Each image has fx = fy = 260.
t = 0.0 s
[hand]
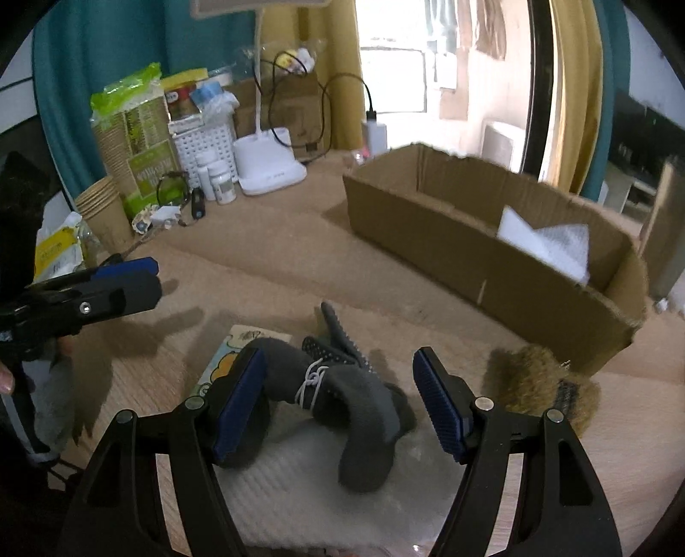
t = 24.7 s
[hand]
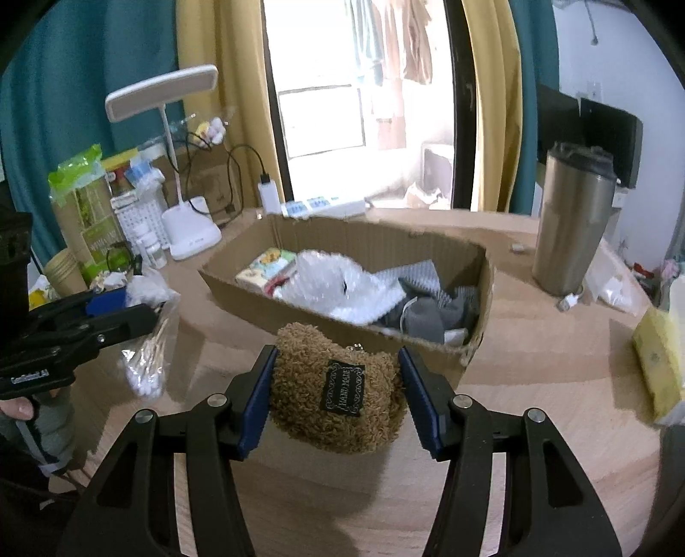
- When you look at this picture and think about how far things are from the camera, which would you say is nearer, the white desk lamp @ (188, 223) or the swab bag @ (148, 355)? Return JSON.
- {"answer": "swab bag"}
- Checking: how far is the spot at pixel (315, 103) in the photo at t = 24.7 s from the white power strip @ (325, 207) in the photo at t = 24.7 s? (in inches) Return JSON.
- {"answer_in": 80.5}
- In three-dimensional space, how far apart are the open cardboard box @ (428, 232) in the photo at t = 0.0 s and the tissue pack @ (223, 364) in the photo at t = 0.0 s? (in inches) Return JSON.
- {"answer_in": 6.3}
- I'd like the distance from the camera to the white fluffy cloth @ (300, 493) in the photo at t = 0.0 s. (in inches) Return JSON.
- {"answer_in": 4.2}
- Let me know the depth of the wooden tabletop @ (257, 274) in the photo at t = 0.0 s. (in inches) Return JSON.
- {"answer_in": 9.3}
